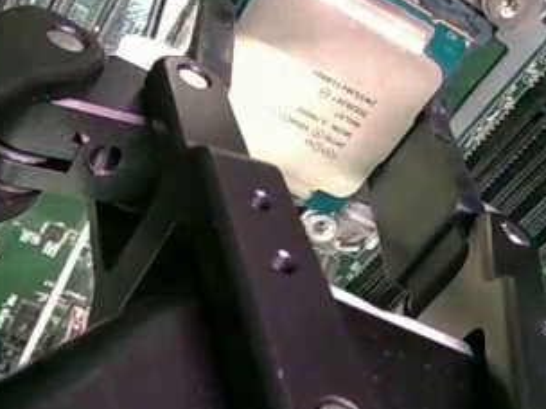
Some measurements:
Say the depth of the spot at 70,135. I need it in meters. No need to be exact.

0.10 meters

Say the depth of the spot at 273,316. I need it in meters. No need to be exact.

0.07 meters

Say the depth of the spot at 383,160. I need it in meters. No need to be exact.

0.16 meters

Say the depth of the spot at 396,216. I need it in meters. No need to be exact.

0.14 meters

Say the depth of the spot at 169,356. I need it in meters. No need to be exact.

0.07 meters

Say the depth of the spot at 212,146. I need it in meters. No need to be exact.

0.10 meters

